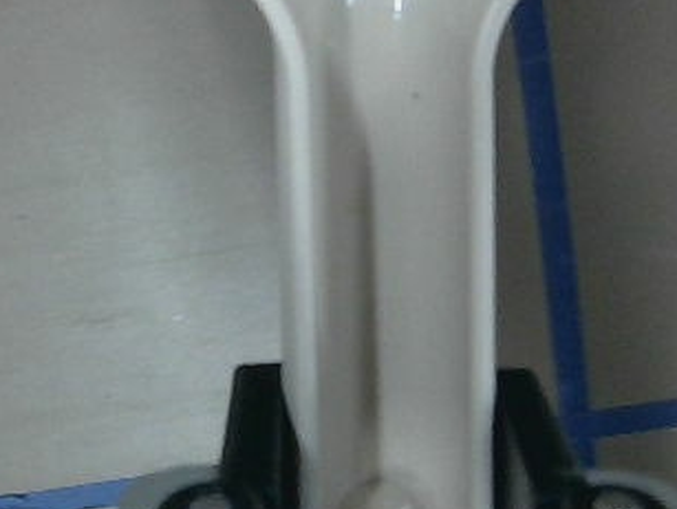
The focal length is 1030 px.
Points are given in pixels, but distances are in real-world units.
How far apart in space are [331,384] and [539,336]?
7.86 inches

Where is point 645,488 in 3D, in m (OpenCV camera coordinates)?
(0.034, 0.026, 0.118)

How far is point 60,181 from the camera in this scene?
33.6 cm

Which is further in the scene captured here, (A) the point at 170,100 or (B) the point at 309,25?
(A) the point at 170,100

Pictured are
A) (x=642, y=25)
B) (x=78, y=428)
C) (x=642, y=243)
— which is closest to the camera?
(x=642, y=25)

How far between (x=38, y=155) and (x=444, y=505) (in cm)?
22.0

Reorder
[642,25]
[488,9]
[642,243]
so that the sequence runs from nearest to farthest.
[488,9] < [642,25] < [642,243]

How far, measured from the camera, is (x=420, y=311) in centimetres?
15.5

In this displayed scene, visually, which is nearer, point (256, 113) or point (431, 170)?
point (431, 170)

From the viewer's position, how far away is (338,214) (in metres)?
0.153

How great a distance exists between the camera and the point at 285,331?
0.155 metres

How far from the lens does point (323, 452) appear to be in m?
0.155

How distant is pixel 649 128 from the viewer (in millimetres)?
322

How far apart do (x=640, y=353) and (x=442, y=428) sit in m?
0.205

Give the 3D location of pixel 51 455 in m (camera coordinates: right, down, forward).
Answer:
(-0.101, 0.070, 0.365)

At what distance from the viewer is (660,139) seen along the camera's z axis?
1.057 feet

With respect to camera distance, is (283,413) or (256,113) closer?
(283,413)

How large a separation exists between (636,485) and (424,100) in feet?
0.204

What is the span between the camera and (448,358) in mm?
154

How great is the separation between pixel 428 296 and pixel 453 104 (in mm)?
29

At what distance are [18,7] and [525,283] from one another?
0.185m

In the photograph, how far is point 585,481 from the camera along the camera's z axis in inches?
4.81

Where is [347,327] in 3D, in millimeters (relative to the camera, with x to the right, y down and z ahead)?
(1, 11, 156)
